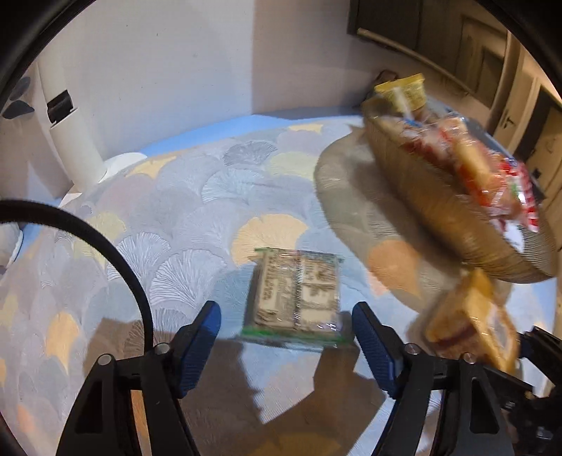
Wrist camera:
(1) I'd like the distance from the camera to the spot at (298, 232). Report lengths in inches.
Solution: I'd say 6.1 inches.
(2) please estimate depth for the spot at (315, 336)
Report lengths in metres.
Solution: 0.098 metres.
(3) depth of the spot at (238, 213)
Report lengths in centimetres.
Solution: I'd estimate 16.3 centimetres.
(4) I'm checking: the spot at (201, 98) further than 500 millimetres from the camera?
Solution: Nope.
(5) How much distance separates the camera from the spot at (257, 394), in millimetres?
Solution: The camera is 96 millimetres from the spot at (257, 394).
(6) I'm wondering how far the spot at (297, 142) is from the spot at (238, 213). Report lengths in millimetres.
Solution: Close to 118 millimetres.
